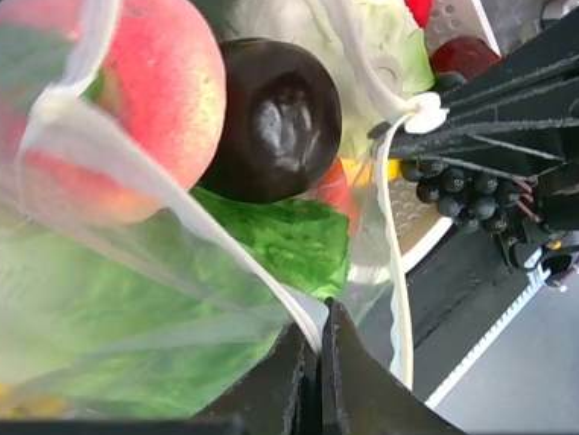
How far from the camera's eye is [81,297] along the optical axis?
181 mm

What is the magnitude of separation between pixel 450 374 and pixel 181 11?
470 mm

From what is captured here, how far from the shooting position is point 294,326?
126 mm

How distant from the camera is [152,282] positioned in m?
0.18

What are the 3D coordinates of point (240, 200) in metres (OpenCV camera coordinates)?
(-0.018, -0.006, 0.226)

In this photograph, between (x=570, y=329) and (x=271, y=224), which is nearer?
(x=271, y=224)

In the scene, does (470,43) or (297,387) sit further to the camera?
(470,43)

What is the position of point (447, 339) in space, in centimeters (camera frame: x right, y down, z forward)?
(15.0, 11.6, 55.3)

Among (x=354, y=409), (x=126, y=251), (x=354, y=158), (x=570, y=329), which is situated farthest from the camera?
(x=570, y=329)

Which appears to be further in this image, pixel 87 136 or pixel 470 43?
pixel 470 43

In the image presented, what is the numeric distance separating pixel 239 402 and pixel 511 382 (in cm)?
61.1

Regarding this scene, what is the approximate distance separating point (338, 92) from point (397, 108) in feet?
0.09

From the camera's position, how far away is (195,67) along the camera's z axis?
17.7 cm

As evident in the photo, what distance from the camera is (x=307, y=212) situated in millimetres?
230

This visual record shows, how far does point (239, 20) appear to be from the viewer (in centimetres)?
24.8

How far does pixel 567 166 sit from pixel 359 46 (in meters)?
0.10

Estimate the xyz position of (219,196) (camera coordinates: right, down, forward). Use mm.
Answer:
(-26, -8, 229)

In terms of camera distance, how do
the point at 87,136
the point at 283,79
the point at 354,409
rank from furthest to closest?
1. the point at 283,79
2. the point at 87,136
3. the point at 354,409

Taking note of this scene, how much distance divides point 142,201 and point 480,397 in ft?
1.72

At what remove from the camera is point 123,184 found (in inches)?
6.33

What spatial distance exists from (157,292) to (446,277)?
42.1 centimetres

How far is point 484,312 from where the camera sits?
0.59 meters

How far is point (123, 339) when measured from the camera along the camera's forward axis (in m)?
0.18
